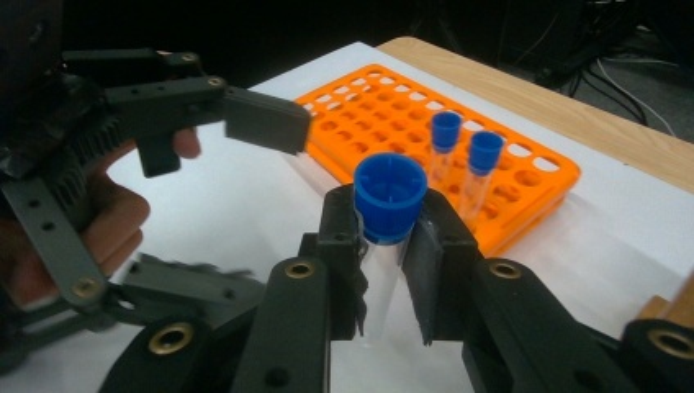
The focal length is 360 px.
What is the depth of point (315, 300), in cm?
6.1
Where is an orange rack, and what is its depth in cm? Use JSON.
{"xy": [372, 110], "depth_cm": 33.5}
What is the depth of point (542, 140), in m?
0.347
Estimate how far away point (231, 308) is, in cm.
10.0
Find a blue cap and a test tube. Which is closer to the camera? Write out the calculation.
Blue cap: at (488, 143), depth ≈ 17.6 cm
Test tube: at (388, 174), depth ≈ 7.3 cm
Comparison: 7.3 < 17.6
Closer to the camera: test tube
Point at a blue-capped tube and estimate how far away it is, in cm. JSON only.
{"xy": [447, 120], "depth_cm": 19.2}
